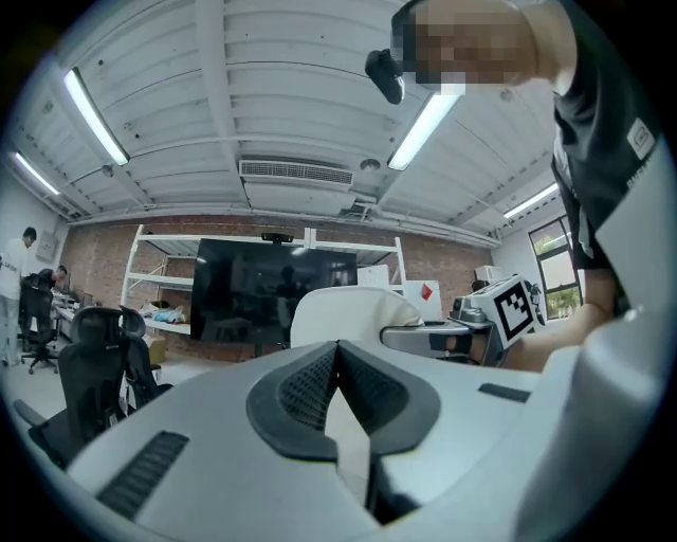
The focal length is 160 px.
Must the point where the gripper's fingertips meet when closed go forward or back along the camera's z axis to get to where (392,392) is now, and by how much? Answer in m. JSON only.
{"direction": "back", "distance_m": 0.049}

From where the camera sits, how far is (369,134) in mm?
1378

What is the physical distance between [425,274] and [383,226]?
1.177 m

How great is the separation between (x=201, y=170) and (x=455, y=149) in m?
3.223

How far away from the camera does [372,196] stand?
2.319m

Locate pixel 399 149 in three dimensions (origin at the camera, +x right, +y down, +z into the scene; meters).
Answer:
(0.560, -1.048, 1.174)

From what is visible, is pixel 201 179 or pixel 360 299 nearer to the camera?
pixel 360 299

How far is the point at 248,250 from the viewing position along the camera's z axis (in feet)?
3.500

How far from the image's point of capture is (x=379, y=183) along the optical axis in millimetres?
2102

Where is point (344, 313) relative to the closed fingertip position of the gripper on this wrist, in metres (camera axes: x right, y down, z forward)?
(0.002, 0.004, 0.083)

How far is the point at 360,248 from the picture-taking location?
5.337 feet

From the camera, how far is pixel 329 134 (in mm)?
1383

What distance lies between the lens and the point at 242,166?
140.6 centimetres

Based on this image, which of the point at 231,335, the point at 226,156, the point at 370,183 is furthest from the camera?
the point at 370,183

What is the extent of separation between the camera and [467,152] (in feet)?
4.581

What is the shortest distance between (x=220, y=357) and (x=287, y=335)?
1.297 metres

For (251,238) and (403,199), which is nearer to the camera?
(251,238)

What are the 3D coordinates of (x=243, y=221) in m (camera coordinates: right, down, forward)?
(-1.329, -0.663, 2.069)

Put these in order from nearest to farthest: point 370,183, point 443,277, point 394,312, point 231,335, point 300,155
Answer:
point 394,312
point 231,335
point 300,155
point 370,183
point 443,277

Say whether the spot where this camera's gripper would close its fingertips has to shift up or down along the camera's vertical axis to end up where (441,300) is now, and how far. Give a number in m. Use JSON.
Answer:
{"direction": "down", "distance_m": 0.549}

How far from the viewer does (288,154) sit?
5.197ft

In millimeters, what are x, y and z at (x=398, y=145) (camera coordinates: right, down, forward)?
(550, -1084, 1159)

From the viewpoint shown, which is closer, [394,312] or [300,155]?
[394,312]

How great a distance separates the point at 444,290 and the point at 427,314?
56.88 inches

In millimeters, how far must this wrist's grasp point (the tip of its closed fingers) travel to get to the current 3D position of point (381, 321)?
85

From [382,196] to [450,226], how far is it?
1570 mm

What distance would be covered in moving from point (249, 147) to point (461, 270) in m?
4.351
